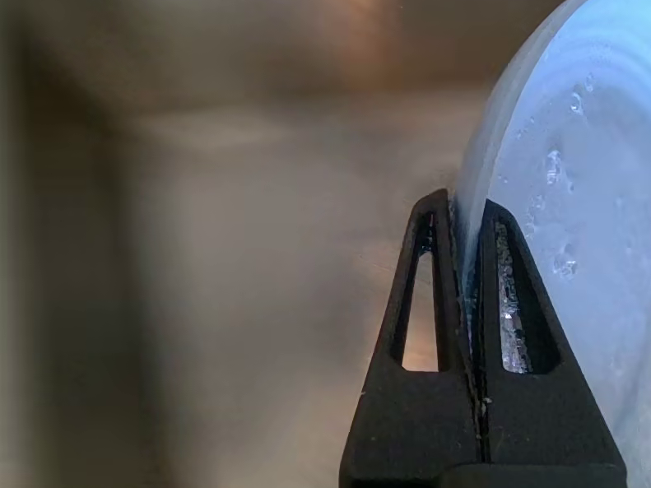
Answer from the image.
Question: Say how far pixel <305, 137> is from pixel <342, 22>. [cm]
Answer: 11.2 centimetres.

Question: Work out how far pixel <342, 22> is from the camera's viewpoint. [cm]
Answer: 27.7 centimetres.

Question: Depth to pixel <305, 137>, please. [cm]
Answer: 37.9 centimetres.

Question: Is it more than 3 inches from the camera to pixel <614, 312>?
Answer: Yep.

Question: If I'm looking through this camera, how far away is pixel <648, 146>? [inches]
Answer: 6.9 inches.

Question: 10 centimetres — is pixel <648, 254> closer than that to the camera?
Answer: Nope.

